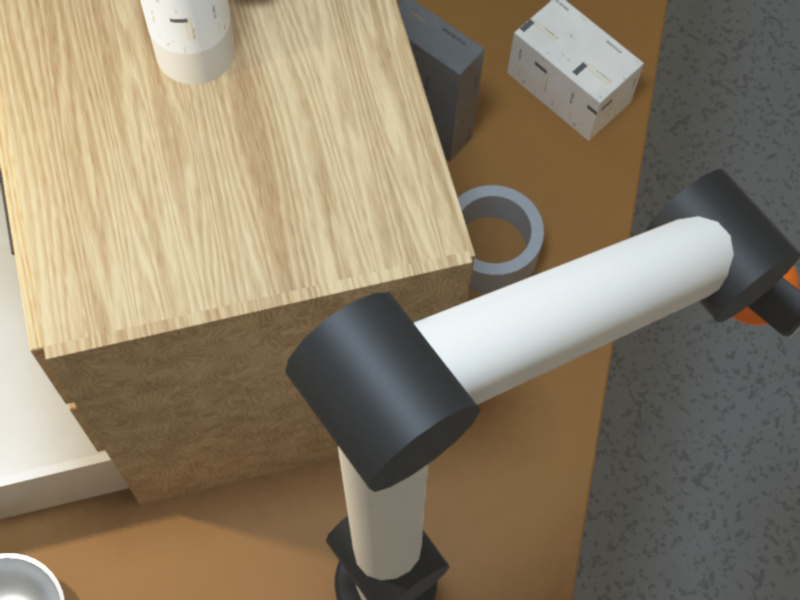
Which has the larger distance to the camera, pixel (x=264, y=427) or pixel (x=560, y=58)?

pixel (x=560, y=58)

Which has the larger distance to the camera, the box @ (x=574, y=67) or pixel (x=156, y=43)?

box @ (x=574, y=67)

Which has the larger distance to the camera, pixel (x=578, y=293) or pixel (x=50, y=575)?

pixel (x=50, y=575)

